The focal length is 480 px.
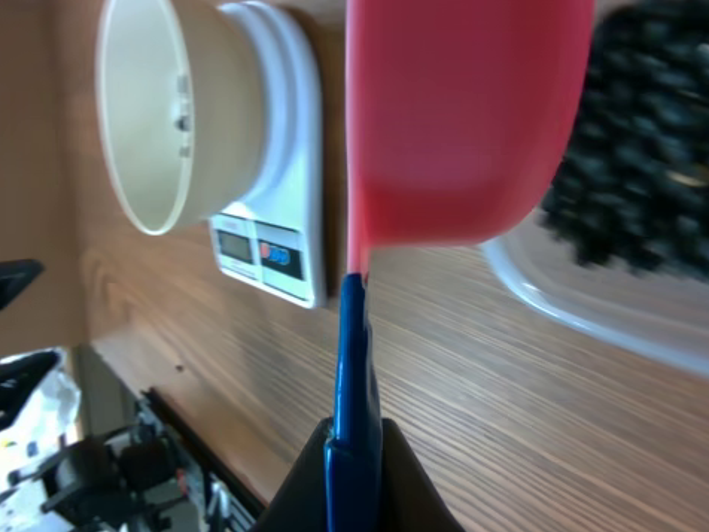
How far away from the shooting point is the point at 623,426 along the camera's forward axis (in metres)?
0.22

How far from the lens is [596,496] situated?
0.23 meters

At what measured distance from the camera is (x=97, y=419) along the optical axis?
2183mm

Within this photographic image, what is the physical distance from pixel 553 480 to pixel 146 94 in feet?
1.29

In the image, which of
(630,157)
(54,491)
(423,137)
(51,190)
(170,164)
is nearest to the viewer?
(423,137)

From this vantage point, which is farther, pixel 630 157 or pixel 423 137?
pixel 630 157

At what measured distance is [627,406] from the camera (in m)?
0.21

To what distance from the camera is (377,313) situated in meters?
0.33

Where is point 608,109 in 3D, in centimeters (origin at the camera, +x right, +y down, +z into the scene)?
(8.4, -5.1, 15.7)

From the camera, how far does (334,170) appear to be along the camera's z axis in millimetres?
339

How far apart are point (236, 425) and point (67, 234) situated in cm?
68.7

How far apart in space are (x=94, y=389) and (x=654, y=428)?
2.38m

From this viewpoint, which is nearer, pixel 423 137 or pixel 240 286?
pixel 423 137

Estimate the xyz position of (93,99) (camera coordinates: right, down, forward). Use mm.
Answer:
(-407, -260, 751)

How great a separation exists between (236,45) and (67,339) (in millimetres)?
976

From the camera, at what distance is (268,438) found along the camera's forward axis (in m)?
0.49

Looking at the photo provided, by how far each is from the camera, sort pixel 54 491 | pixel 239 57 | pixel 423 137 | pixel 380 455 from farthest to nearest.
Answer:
pixel 54 491
pixel 239 57
pixel 423 137
pixel 380 455

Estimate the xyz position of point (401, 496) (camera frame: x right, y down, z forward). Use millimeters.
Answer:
(6, 30, 63)

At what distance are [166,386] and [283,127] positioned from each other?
52.8 cm

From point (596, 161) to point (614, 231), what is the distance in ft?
0.08

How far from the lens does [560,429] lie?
0.792 ft

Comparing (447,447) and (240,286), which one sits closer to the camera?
(447,447)

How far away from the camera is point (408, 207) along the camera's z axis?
0.334ft
